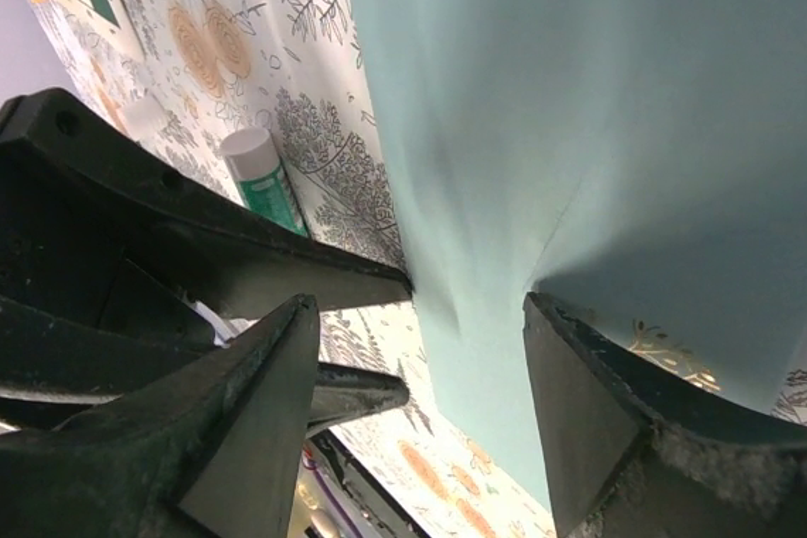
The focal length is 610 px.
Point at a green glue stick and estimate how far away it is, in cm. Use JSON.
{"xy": [245, 149], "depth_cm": 22.7}
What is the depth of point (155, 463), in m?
0.06
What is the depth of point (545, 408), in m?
0.13
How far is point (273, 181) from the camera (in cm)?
23.5
